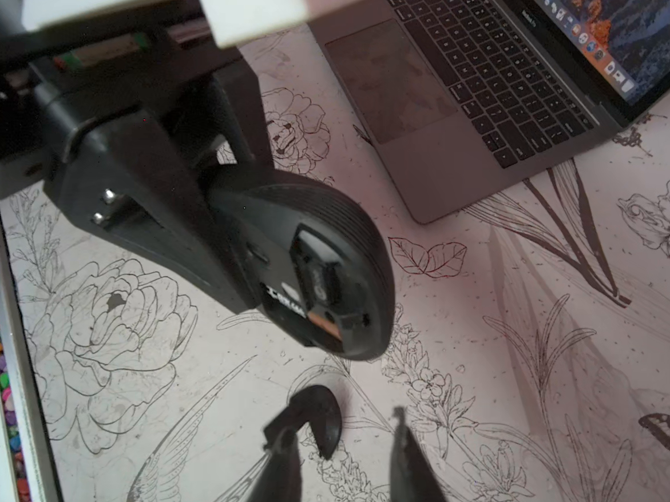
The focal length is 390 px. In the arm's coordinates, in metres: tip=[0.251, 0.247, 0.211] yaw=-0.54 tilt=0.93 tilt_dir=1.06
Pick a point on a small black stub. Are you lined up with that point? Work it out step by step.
Small black stub: pixel (325, 423)
Spot straight below the gripper: (356, 443)
Offset right in the picture: about -0.021 m
Offset up in the picture: about 0.012 m
Picture right, in the arm's axes = (cos(yaw), sin(yaw)) = (cos(-0.54), sin(-0.54)) = (0.858, -0.514)
Picture up, in the arm's axes = (-sin(yaw), cos(yaw)) = (0.514, 0.858)
Move = offset right * picture right + offset up * picture up = -0.021 * (0.858, -0.514) + 0.012 * (0.514, 0.858) = (-0.012, 0.021) m
Target = tip + move = (0.251, 0.247) + (-0.012, 0.021) = (0.239, 0.268) m
Length of the move = sqrt((-0.012)^2 + 0.021^2) = 0.024 m
Lined up (within 0.02 m)? 0.024 >= 0.02, so no
